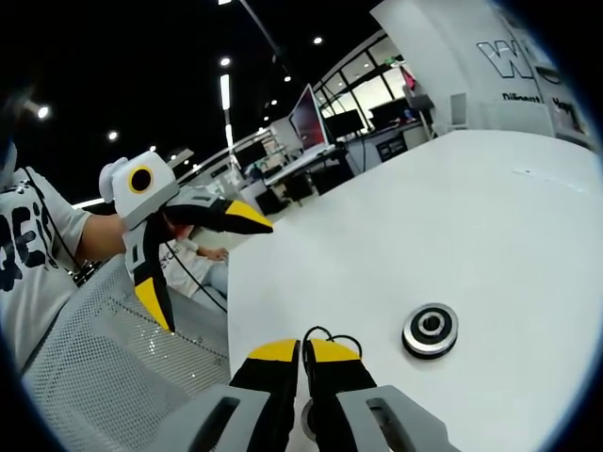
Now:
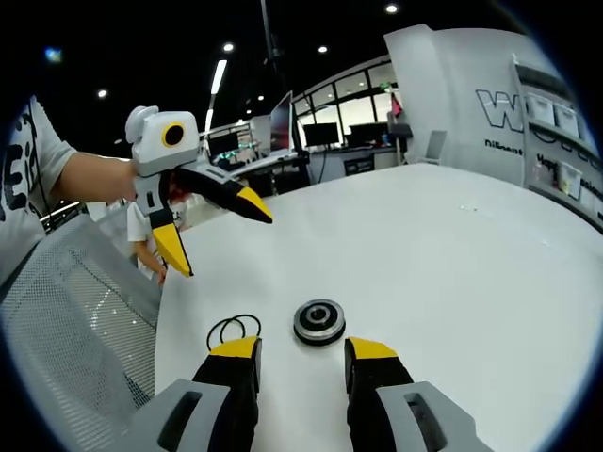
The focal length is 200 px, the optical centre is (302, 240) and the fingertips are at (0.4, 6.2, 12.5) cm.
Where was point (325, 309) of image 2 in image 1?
[439, 316]
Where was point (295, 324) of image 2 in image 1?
[405, 336]
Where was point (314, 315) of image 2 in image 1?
[426, 325]
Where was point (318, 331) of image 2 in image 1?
[433, 345]
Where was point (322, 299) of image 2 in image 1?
[431, 304]
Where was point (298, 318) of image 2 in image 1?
[409, 329]
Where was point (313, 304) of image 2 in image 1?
[424, 310]
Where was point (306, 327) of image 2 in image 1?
[419, 339]
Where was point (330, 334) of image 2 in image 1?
[444, 347]
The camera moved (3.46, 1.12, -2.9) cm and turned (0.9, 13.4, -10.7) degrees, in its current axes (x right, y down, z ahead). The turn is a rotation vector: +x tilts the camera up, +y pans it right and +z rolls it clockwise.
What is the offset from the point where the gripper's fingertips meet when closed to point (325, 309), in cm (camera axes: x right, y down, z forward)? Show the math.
Same point in image 1: (439, 316)
Lens distortion: too large to triangulate
Depth: about 15.4 cm
Right of the camera: about 1.8 cm
Down from the camera: about 5.6 cm
Offset = (right, down, depth) - fingertips = (1.8, 5.6, 15.4) - (0.4, 6.2, 12.5) = (1.4, -0.6, 2.9) cm
Between the fingers? no
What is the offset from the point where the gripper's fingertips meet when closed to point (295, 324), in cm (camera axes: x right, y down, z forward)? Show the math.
Same point in image 1: (405, 336)
Lens distortion: too large to triangulate
Depth: about 15.0 cm
Right of the camera: about -0.6 cm
Down from the camera: about 6.7 cm
Offset = (right, down, depth) - fingertips = (-0.6, 6.7, 15.0) - (0.4, 6.2, 12.5) = (-1.0, 0.5, 2.5) cm
Between the fingers? no
